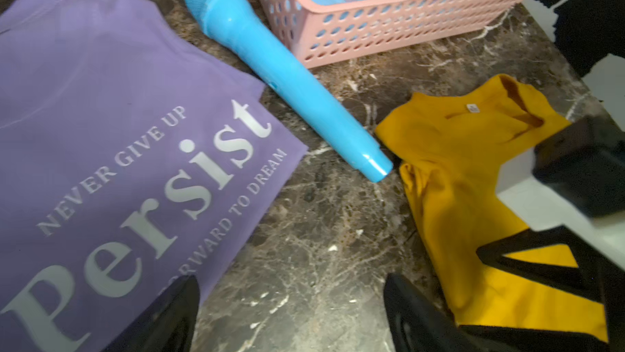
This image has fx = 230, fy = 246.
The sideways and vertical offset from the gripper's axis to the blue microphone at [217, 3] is six centimetres left and eleven centimetres up.
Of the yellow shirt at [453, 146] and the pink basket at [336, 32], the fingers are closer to the pink basket.
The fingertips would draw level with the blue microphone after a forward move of sixteen centimetres.
